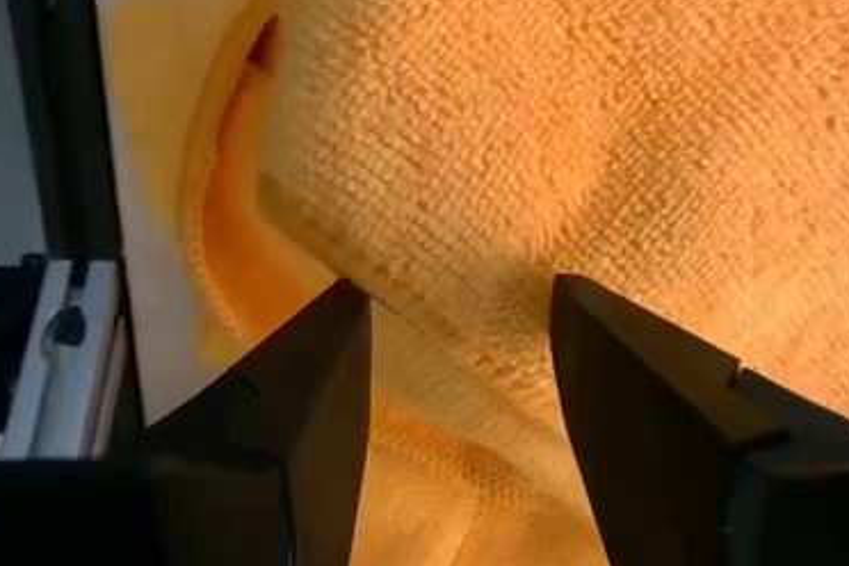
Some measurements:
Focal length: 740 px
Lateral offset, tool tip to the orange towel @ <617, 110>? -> Right by 2.3 centimeters.
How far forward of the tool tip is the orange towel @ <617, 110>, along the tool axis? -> 1.6 centimeters.
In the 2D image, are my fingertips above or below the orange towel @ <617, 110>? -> Below.
